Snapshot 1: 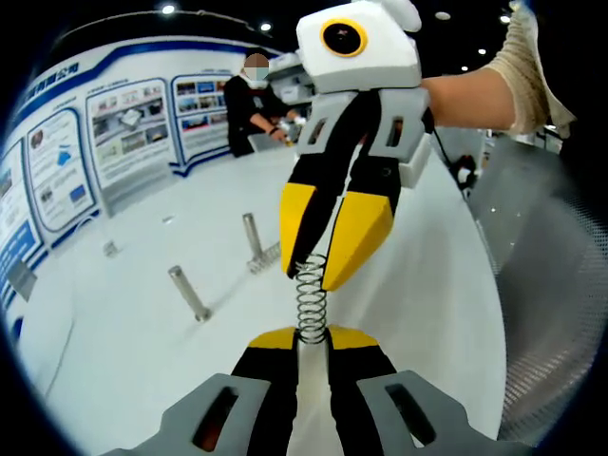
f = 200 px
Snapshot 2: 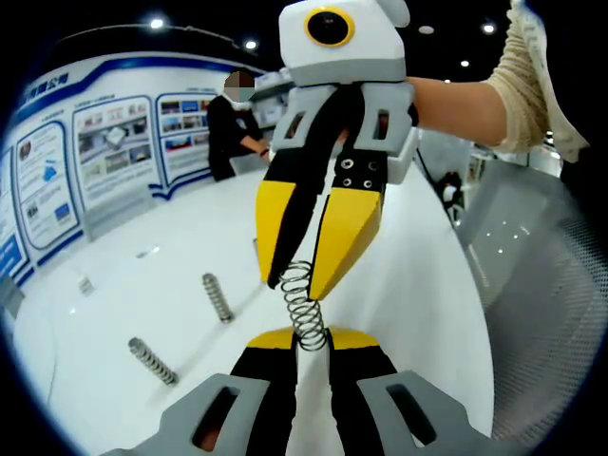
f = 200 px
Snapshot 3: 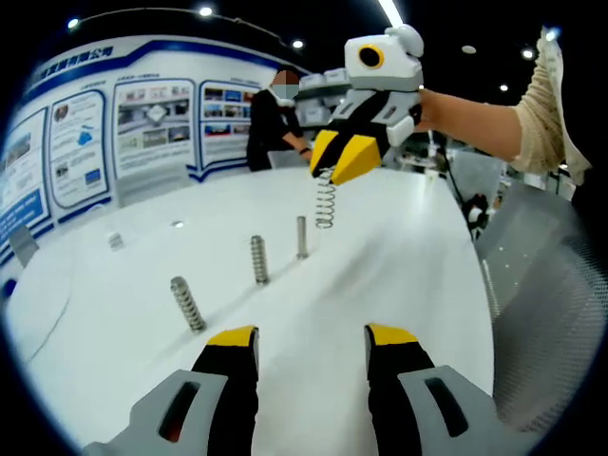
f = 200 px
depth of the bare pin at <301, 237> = 0.27 m
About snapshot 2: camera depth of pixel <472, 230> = 0.28 m
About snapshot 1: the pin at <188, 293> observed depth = 0.14 m
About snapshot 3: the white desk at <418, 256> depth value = 0.27 m
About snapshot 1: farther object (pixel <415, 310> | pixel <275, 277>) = pixel <275, 277>
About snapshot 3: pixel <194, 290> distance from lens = 0.21 m
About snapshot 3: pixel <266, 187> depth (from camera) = 0.76 m
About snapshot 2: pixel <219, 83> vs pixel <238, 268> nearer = pixel <238, 268>
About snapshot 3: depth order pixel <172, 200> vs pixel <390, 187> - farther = pixel <390, 187>
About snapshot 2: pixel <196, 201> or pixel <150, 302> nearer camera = pixel <150, 302>
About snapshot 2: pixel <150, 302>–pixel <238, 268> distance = 0.15 m
